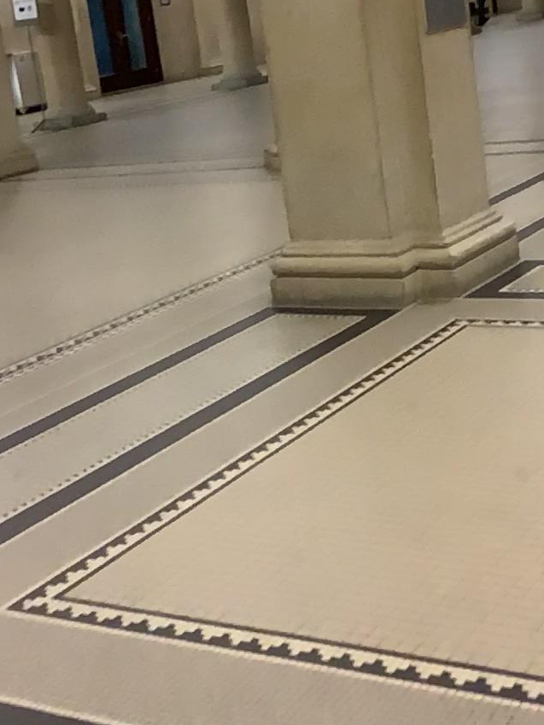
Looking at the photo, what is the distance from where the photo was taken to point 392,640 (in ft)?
9.93

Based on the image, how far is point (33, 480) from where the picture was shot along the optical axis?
434cm

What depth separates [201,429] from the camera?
4616 mm

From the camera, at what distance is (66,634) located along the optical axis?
3.29 m

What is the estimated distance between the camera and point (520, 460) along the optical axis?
13.0 ft

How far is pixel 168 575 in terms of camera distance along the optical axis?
3.52 m

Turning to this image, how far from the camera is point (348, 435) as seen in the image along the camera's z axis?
4.37 metres
